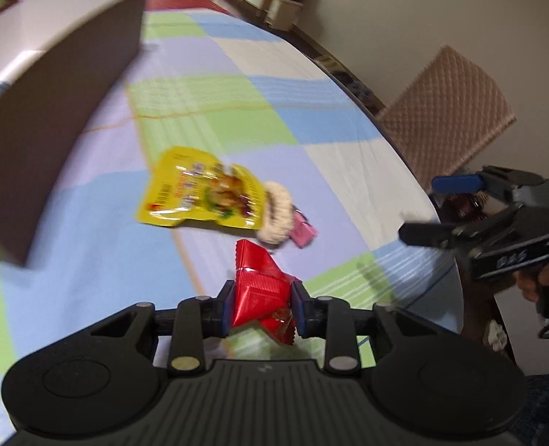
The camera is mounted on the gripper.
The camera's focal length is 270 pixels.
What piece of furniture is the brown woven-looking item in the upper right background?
Chair
Does the camera see the spot at (279, 214) from a shorter distance than the point at (435, 38)? (Y/N)
Y
Depth estimate for the point at (425, 99), please. Measure in cm.
90.5 cm
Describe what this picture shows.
A black gripper holds a shiny red item above a table with a pastel patchwork cover, where a yellow packet and a few other small items lie, while another gripper is visible at the right.
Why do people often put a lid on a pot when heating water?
A lid traps heat so the water boils faster.
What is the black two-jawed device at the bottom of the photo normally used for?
Gripping and picking up objects
